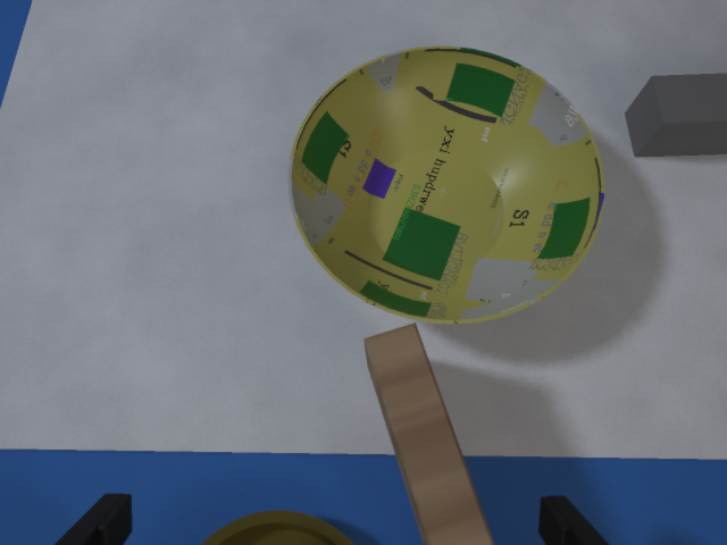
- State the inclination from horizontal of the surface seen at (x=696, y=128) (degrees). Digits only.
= 90
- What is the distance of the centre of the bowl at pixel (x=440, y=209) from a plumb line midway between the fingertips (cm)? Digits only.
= 11.4
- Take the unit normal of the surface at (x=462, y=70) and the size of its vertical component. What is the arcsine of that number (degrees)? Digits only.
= 30
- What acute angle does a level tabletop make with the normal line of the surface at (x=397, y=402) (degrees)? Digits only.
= 90
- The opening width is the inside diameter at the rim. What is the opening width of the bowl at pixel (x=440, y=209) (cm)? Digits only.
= 10.9
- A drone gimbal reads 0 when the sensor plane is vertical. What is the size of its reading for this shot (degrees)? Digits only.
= 71
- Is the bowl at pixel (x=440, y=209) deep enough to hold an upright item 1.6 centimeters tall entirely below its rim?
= yes
